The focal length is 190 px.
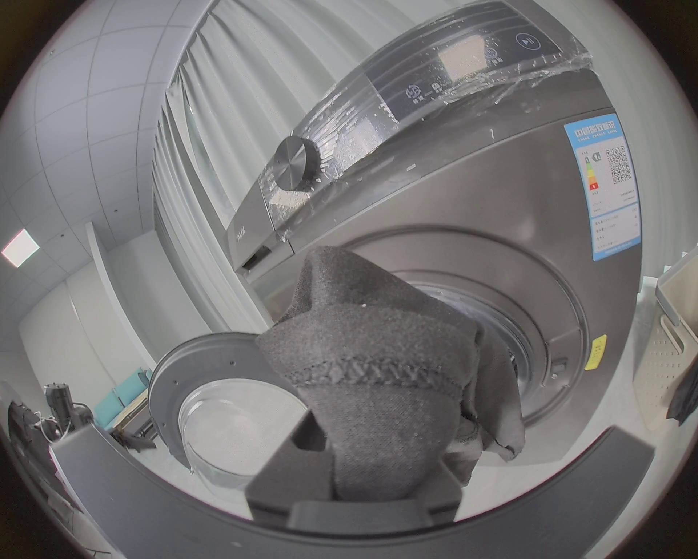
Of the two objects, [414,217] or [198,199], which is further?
[198,199]

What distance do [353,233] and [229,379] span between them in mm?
344

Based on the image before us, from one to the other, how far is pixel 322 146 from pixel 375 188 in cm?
7.0

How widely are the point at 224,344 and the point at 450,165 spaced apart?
403 mm

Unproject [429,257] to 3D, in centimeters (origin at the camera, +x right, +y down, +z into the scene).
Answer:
(7.9, -2.1, 17.8)

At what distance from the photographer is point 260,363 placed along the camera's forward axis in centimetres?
31.0

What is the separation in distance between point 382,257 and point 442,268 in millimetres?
64

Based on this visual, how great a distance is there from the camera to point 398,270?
0.676 ft

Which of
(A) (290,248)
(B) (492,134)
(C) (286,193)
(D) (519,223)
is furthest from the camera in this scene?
(A) (290,248)

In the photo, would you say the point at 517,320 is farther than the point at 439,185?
Yes

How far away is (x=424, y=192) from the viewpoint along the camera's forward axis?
0.468 feet

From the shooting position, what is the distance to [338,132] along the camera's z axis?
147 mm

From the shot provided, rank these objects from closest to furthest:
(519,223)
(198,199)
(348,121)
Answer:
1. (519,223)
2. (348,121)
3. (198,199)

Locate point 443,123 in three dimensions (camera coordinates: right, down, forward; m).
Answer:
(0.069, -0.115, 0.106)

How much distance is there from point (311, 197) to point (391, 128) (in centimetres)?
10.5

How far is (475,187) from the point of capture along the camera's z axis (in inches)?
4.75

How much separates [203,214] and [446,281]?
5.498 ft

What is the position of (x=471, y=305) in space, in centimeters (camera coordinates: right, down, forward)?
(12.6, 2.8, 17.3)

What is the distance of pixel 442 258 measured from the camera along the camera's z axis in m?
0.172

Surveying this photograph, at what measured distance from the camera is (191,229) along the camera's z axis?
1366mm

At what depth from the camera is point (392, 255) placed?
0.198 meters

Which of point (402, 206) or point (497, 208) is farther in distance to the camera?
point (402, 206)

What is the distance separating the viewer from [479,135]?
0.099 metres
